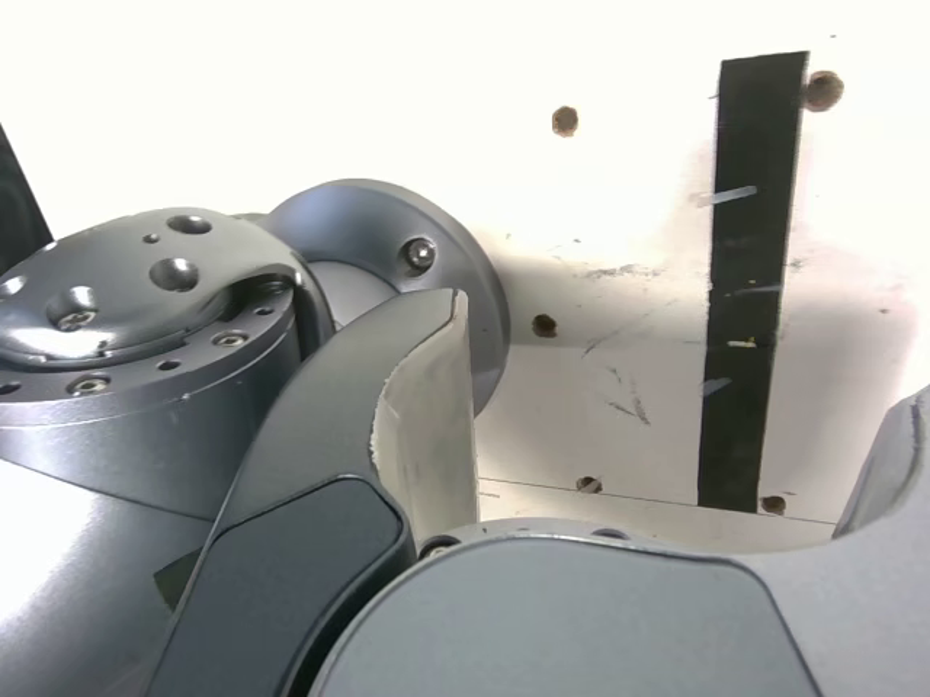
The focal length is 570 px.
the tape strip at (x=750, y=276) width, estimated: 2.0 centimeters
